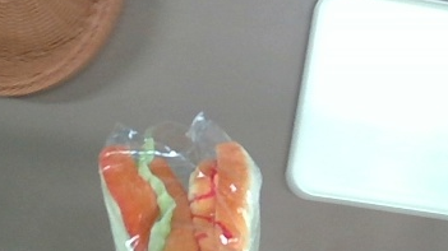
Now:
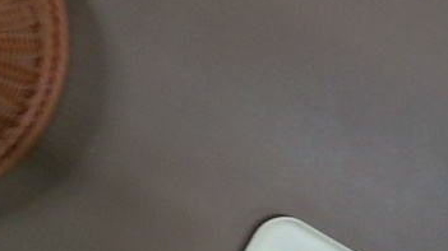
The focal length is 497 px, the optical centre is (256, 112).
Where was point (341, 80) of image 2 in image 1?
out of view
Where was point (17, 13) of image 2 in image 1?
out of view
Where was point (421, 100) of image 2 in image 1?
out of view
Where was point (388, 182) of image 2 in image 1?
out of view
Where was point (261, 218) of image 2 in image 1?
out of view
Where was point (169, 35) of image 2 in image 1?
out of view
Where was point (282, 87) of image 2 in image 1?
out of view
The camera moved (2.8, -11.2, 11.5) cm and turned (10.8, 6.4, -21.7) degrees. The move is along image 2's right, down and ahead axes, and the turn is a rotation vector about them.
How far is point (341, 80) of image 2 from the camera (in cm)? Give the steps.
Same point in image 1: out of view, so can't triangulate
Estimated depth ≈ 52.7 cm
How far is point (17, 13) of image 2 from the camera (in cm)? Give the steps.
Same point in image 1: out of view, so can't triangulate
Estimated depth ≈ 47.8 cm
